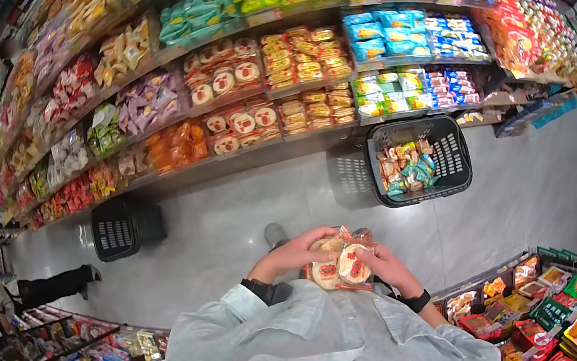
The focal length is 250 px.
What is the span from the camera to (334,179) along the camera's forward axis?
150.3 centimetres

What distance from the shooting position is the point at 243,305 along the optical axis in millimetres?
403

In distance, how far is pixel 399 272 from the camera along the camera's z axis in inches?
16.56

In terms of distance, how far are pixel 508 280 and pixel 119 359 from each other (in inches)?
107.62

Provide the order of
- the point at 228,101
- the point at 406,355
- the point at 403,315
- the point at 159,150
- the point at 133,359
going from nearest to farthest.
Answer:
the point at 406,355 → the point at 403,315 → the point at 228,101 → the point at 159,150 → the point at 133,359

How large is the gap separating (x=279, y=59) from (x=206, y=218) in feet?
4.006

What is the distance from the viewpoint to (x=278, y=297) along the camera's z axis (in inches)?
17.41

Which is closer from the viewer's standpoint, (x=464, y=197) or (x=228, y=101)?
(x=228, y=101)

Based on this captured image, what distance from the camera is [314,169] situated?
4.929 ft

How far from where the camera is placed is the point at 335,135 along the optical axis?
4.252 feet

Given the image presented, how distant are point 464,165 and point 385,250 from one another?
86.8cm

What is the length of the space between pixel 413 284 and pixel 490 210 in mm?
1414

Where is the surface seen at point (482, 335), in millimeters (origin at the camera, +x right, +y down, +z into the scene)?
(928, 732, 716)

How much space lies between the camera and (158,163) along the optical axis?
98.6 cm

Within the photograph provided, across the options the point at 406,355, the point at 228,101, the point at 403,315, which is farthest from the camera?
the point at 228,101

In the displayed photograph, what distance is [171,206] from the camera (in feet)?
5.418

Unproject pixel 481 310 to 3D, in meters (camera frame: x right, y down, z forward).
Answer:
(1.235, 0.812, 1.038)

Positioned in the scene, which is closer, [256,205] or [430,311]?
[430,311]

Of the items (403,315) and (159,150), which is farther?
(159,150)

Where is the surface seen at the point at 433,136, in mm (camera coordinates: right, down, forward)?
(815, -263, 1199)

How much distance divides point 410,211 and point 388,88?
2.865ft

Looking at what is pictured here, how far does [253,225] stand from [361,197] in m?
0.711

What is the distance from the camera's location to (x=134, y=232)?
122.4 cm
